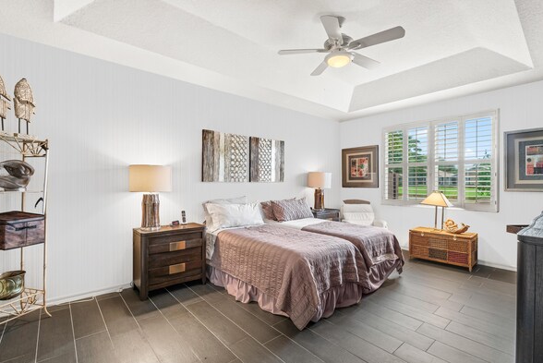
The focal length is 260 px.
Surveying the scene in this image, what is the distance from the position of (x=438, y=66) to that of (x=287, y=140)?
2.56 meters

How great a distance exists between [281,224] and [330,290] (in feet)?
4.89

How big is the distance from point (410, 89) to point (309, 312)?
3.68 metres

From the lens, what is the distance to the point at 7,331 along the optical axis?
90.3 inches

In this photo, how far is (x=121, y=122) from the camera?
10.5 feet

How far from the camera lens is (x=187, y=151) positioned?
3.73 meters

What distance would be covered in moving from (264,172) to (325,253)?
2.26m

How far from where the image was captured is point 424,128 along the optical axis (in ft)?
15.2

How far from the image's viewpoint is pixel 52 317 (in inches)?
99.7

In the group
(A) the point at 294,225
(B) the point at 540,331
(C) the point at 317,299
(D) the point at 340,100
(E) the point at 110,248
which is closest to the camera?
(B) the point at 540,331

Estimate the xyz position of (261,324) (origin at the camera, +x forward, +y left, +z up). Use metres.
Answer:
(2.36, 0.08, -1.28)

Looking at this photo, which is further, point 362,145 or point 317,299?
point 362,145

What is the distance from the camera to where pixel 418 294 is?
2.94 metres

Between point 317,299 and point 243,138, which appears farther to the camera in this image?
point 243,138

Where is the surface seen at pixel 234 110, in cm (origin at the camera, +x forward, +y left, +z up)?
(421, 58, 112)

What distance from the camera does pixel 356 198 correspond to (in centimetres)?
563

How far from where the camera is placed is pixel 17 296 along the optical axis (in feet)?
8.22

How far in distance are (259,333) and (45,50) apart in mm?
3461

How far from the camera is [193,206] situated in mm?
3780

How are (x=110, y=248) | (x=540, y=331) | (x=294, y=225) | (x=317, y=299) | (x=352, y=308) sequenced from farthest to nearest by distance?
(x=294, y=225)
(x=110, y=248)
(x=352, y=308)
(x=317, y=299)
(x=540, y=331)

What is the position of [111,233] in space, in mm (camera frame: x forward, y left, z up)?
(3146, 1858, -603)

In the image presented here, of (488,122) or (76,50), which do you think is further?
(488,122)

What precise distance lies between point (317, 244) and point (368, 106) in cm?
312
